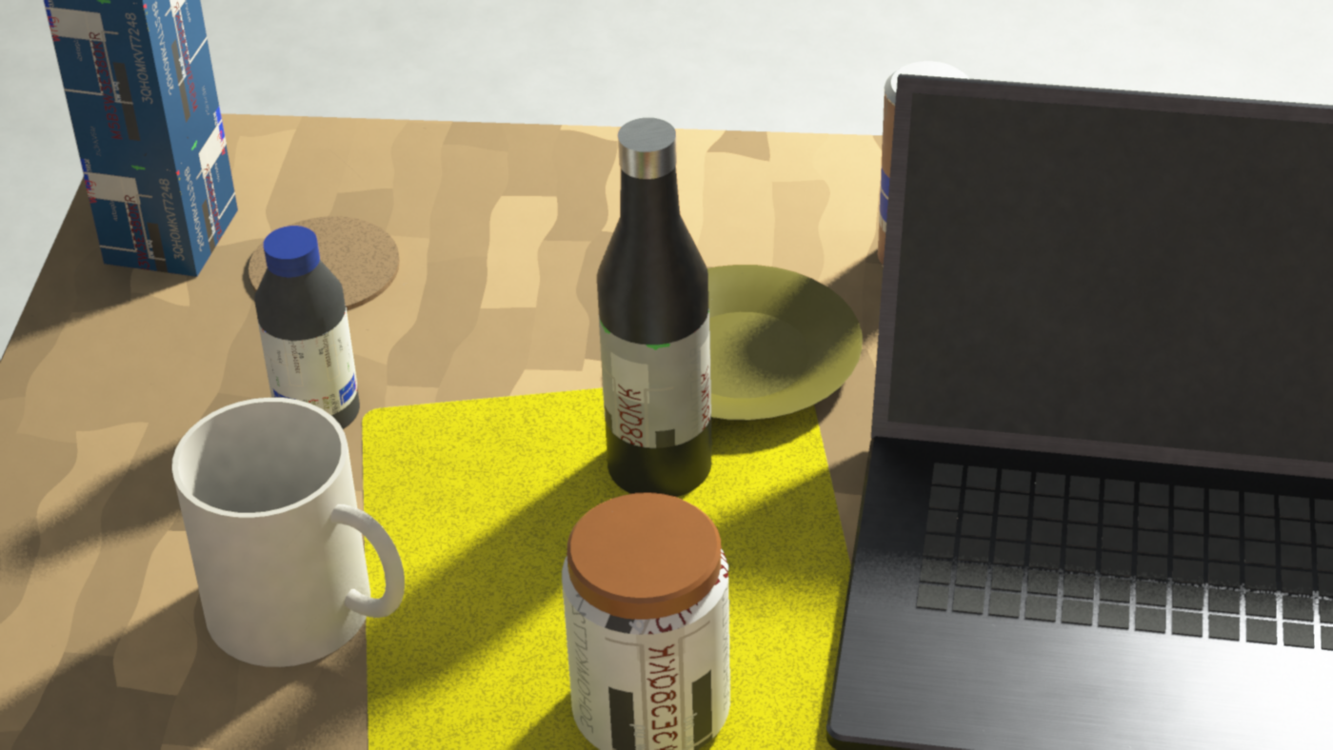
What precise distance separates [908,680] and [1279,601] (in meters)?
0.20

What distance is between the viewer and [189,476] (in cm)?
126.8

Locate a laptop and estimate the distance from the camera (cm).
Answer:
[1097,427], 136.9 cm

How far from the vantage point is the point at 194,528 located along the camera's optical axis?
1239 mm

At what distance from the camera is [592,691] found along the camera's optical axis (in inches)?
47.45

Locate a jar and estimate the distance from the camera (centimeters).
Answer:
(647,624), 116.3 centimeters

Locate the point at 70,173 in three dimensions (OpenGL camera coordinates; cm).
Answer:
(-64.5, 21.8, -264.3)

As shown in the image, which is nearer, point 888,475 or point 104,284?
point 888,475

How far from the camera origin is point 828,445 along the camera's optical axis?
4.609 feet

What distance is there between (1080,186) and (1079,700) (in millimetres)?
285

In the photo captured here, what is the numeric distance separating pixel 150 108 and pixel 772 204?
0.40 m

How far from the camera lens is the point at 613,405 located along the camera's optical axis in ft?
4.41

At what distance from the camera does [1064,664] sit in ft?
4.13

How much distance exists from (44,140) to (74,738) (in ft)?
5.09

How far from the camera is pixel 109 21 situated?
1.42 metres

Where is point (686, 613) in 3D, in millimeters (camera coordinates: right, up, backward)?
(9, -114, -1167)

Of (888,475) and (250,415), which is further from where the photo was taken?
(888,475)

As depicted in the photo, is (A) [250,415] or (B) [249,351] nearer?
(A) [250,415]

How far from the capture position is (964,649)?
4.160 feet
